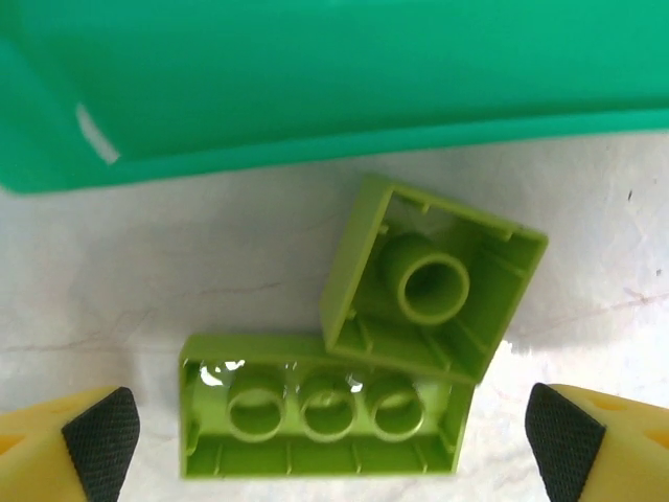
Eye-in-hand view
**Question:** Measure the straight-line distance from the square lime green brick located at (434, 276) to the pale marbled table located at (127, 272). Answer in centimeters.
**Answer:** 6.5

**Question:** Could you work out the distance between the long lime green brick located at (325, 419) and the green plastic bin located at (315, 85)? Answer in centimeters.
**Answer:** 7.3

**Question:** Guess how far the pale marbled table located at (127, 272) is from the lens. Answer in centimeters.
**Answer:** 8.9

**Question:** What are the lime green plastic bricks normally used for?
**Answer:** They are toy building bricks that are snapped together to make models.

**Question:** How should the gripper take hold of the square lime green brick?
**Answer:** Gently, by two opposite side walls

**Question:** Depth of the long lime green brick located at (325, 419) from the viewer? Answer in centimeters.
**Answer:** 9.3

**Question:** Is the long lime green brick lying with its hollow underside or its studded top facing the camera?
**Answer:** Hollow underside facing the camera

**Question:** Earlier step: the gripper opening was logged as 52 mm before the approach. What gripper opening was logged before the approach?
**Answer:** The logged gripper opening was 52 mm.

